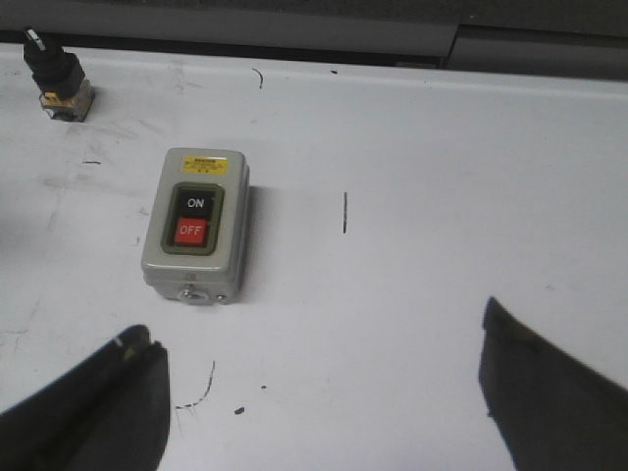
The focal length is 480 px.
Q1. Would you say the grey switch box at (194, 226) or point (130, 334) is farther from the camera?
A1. grey switch box at (194, 226)

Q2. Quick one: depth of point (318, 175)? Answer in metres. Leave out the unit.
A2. 0.397

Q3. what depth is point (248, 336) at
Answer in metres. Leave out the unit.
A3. 0.326

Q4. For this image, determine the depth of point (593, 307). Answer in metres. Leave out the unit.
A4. 0.347

